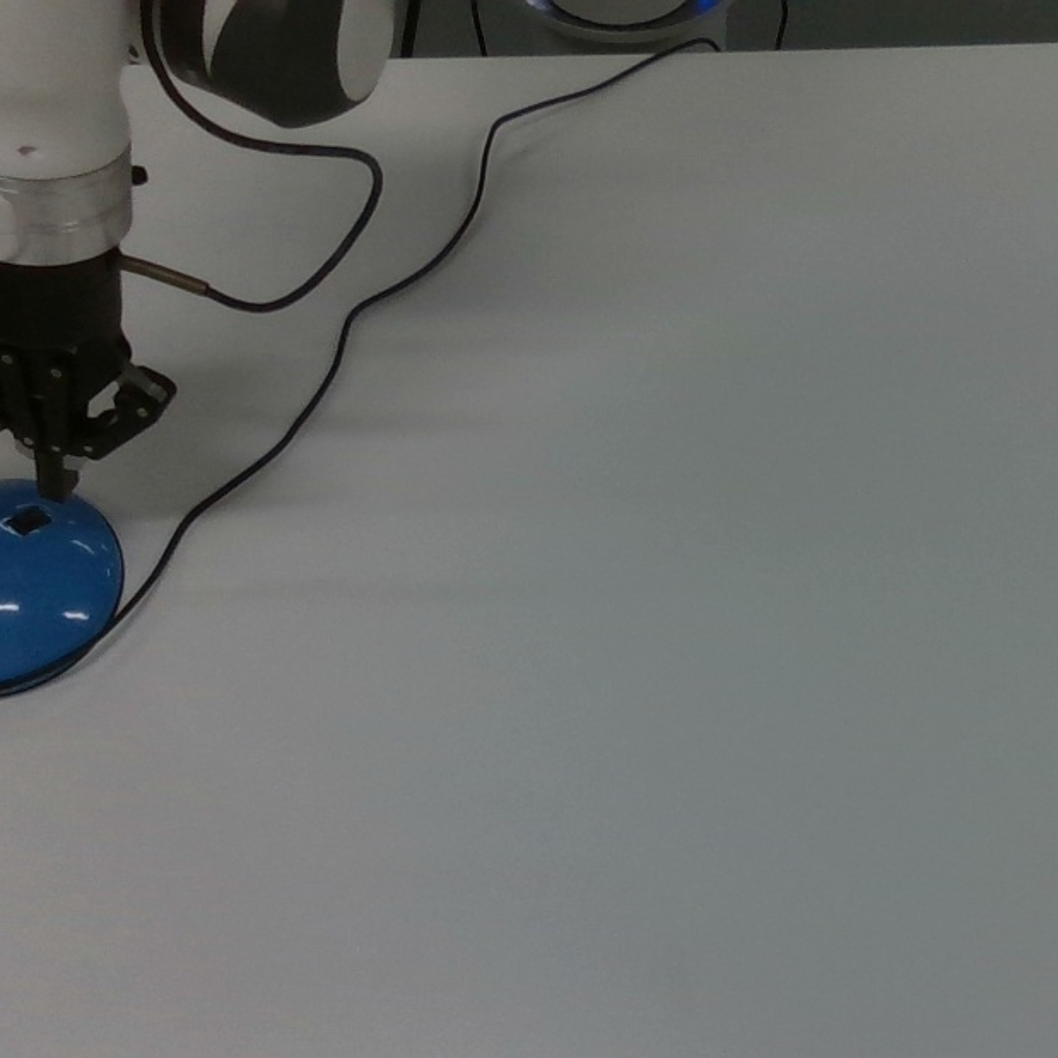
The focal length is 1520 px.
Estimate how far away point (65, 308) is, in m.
0.731
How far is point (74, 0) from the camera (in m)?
0.624
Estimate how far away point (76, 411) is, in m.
0.807
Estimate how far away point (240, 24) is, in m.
0.680
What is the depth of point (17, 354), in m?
0.773
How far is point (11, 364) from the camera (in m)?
0.771
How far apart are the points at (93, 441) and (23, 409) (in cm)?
3.7
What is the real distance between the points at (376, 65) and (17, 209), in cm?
17.5
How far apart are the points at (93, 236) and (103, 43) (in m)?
0.094
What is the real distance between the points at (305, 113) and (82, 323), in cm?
15.0
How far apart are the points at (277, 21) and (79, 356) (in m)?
0.208
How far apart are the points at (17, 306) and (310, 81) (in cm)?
17.7
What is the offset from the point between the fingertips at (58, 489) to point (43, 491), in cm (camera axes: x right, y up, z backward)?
-0.3, -0.2, 1.3
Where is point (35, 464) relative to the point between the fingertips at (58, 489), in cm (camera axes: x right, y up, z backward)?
-0.1, 1.2, 2.6
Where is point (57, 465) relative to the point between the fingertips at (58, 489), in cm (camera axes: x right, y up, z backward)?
1.2, 1.1, 2.8
